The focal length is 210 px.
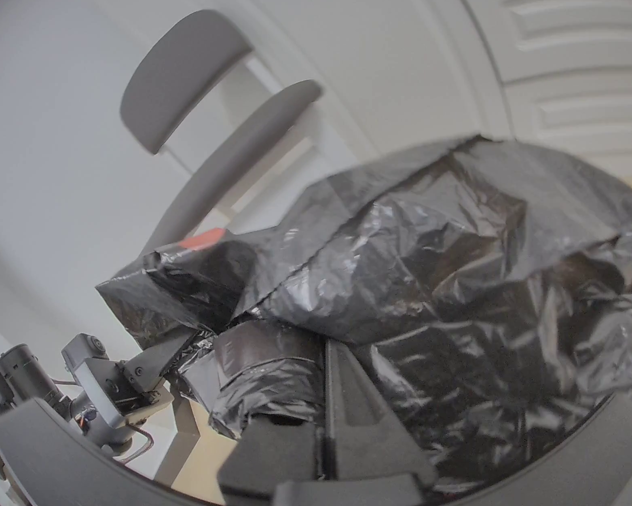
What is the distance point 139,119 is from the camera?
44.0 centimetres

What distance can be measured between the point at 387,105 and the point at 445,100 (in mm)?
115

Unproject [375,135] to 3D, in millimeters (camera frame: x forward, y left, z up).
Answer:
(402, -130, 252)

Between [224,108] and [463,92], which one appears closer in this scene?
[463,92]

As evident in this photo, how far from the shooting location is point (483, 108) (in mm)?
286

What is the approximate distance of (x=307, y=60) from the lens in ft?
0.993

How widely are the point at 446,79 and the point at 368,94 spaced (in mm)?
153

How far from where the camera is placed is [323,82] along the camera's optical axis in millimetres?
330

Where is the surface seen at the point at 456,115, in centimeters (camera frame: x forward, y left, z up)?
(31.9, -28.4, 27.1)

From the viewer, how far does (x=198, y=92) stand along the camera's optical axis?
14.98 inches

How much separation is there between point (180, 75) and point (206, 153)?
229 millimetres

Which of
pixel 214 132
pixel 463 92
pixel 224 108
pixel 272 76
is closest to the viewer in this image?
pixel 463 92

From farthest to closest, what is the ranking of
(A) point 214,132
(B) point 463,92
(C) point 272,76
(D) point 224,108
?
(A) point 214,132
(D) point 224,108
(C) point 272,76
(B) point 463,92

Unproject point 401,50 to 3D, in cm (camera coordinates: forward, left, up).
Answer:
(24.9, -14.9, 34.6)

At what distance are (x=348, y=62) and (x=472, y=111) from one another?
0.265 meters

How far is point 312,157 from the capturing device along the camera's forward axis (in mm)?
473

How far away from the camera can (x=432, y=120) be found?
1.121 feet

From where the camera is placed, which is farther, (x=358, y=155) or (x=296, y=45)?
(x=358, y=155)

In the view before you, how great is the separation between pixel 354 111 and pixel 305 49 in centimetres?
15.6

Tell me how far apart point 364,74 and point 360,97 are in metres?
0.046

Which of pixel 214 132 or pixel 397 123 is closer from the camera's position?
pixel 397 123

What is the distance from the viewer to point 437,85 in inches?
11.05

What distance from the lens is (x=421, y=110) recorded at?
33.0cm
